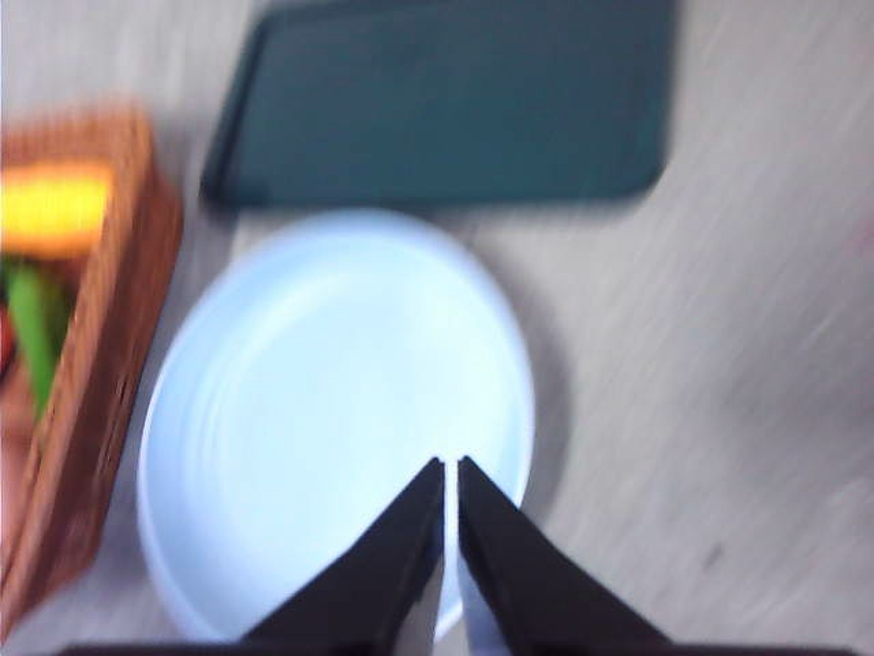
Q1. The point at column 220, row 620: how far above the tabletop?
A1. ~2.3 centimetres.

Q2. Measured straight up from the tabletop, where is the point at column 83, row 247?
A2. ~1.6 centimetres.

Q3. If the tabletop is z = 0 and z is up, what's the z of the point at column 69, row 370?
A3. ~5.8 centimetres.

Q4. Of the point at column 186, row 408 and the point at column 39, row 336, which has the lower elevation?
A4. The point at column 186, row 408.

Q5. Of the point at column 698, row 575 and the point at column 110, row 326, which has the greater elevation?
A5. The point at column 110, row 326.

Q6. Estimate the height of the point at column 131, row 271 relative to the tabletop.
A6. ~3.7 centimetres.

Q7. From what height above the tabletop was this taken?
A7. ~24.3 centimetres.

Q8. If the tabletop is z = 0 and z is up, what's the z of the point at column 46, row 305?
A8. ~3.6 centimetres.

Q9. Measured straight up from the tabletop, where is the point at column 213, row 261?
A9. ~0.0 centimetres.

